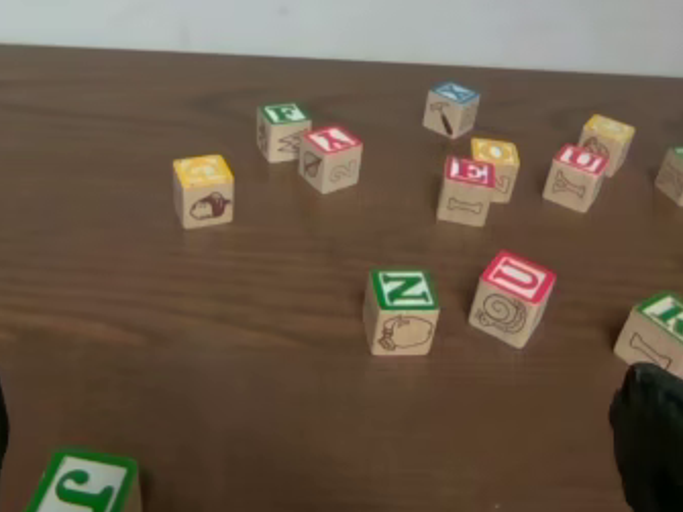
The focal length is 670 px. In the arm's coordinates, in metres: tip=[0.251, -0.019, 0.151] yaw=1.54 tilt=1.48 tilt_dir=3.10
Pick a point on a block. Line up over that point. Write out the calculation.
Block: at (88, 490)
Where the gripper would land: below the picture
Gap right in the picture ≈ -0.060 m
Gap up in the picture ≈ 0.066 m
Picture right, in the arm's axes = (cos(yaw), sin(yaw)) = (cos(1.54), sin(1.54)) = (0.031, 1.000)
Picture up, in the arm's axes = (-sin(yaw), cos(yaw)) = (-1.000, 0.031)
Move = gap right * picture right + gap up * picture up = -0.060 * (0.031, 1.000) + 0.066 * (-1.000, 0.031) = (-0.068, -0.058) m
New position = tip + move = (0.251, -0.019) + (-0.068, -0.058) = (0.183, -0.077) m
Distance to move = sqrt((-0.068)^2 + (-0.058)^2) = 0.089 m
Lined up before moving (within 0.02 m)? 0.089 >= 0.02, so no
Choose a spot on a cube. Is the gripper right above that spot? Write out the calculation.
Cube: at (514, 286)
Where the gripper would land: below the picture
Gap right in the picture ≈ 0.114 m
Gap up in the picture ≈ 0.179 m
Picture right, in the arm's axes = (cos(yaw), sin(yaw)) = (cos(1.54), sin(1.54)) = (0.031, 1.000)
Picture up, in the arm's axes = (-sin(yaw), cos(yaw)) = (-1.000, 0.031)
Move = gap right * picture right + gap up * picture up = 0.114 * (0.031, 1.000) + 0.179 * (-1.000, 0.031) = (-0.175, 0.120) m
New position = tip + move = (0.251, -0.019) + (-0.175, 0.120) = (0.076, 0.101) m
Distance to move = sqrt((-0.175)^2 + 0.120^2) = 0.212 m
Lined up (within 0.02 m)? 0.212 >= 0.02, so no
